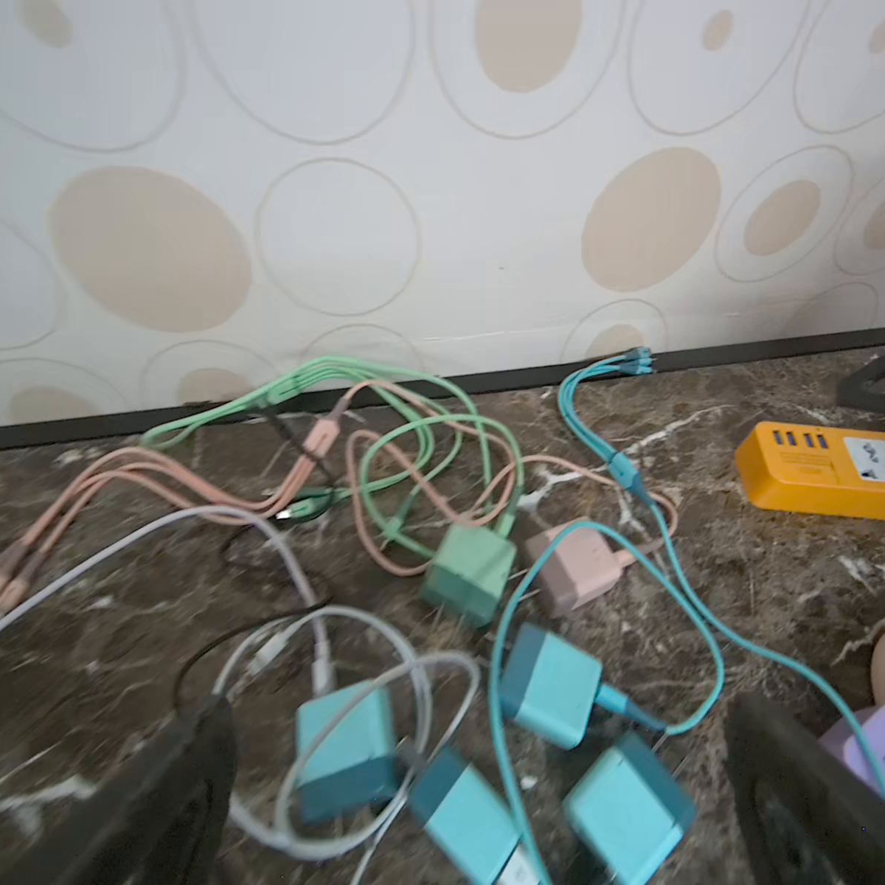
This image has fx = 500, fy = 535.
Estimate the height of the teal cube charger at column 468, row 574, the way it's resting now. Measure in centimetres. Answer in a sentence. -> It stands 3.4 centimetres high.
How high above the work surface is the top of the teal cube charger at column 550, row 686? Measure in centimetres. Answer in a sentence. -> Its top is 2.5 centimetres up.
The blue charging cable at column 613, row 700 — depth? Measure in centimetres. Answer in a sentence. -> It's roughly 25.5 centimetres from the lens.
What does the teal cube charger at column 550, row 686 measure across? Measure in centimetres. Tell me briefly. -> About 4.7 centimetres, judging by the image.
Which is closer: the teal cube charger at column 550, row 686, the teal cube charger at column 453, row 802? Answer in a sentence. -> The teal cube charger at column 453, row 802 is nearer.
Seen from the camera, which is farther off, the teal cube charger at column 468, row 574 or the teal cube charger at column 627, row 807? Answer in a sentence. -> That would be the teal cube charger at column 468, row 574.
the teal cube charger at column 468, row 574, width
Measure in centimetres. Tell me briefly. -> Just about 4.2 centimetres.
